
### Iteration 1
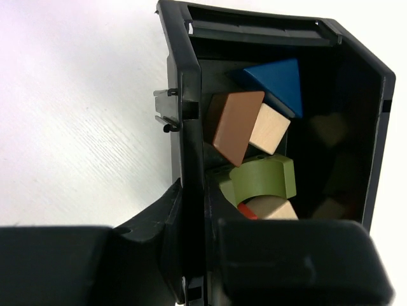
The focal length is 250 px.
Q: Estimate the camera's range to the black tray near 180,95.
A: Roughly 0.110 metres
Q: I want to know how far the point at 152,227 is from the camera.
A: Roughly 0.077 metres
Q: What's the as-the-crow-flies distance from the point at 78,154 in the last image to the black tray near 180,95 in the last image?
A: Roughly 0.145 metres

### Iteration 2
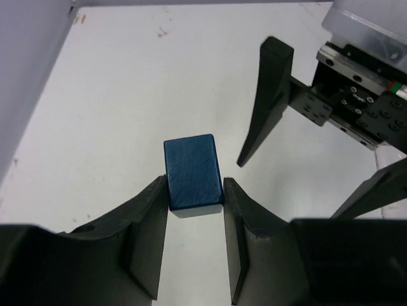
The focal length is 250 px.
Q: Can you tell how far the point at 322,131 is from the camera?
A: Roughly 0.452 metres
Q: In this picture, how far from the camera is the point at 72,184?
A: Roughly 0.481 metres
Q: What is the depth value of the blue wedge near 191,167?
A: Roughly 0.143 metres
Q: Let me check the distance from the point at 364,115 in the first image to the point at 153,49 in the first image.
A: Roughly 0.165 metres

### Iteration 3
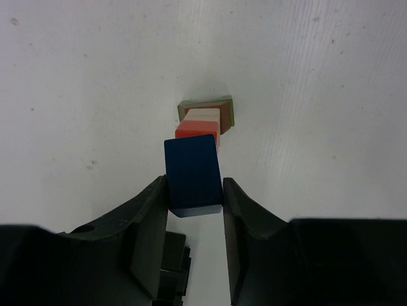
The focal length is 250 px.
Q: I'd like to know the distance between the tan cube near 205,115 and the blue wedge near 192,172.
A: Roughly 0.095 metres
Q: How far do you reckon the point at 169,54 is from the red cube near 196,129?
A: Roughly 0.137 metres
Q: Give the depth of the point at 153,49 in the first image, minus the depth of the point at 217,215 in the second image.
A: -0.219 metres
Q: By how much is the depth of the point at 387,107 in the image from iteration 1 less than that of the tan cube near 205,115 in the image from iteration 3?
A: 0.070 metres
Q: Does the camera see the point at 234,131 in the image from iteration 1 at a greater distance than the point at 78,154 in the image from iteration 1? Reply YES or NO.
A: NO
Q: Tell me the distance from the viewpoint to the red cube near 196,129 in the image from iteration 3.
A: Roughly 0.186 metres
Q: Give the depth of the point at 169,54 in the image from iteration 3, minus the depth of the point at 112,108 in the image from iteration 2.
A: -0.256 metres
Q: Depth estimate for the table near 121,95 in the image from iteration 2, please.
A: Roughly 0.543 metres
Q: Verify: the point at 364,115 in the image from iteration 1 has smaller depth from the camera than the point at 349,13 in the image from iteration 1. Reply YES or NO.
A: YES
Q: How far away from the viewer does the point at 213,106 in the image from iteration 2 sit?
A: Roughly 0.502 metres
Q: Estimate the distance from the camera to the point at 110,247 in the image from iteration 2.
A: Roughly 0.060 metres
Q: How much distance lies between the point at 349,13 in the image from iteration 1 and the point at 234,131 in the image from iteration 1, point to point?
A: Roughly 0.150 metres
